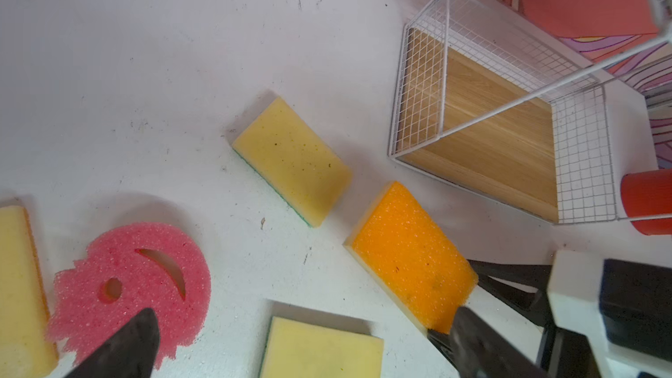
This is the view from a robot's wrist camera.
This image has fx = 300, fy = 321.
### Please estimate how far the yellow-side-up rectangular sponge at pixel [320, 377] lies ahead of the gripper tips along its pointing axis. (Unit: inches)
3.5 inches

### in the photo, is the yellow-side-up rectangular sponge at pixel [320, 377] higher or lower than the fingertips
lower

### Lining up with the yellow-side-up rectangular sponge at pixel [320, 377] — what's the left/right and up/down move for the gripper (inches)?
0.6 inches to the right and 7.5 inches down

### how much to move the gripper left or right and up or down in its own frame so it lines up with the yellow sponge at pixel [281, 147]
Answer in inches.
0.8 inches to the left and 1.5 inches down

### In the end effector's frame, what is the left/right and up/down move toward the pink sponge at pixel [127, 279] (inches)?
4.9 inches to the left and 3.2 inches down

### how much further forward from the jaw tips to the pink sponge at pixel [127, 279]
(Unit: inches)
3.6 inches

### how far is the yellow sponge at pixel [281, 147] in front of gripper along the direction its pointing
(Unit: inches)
8.2 inches

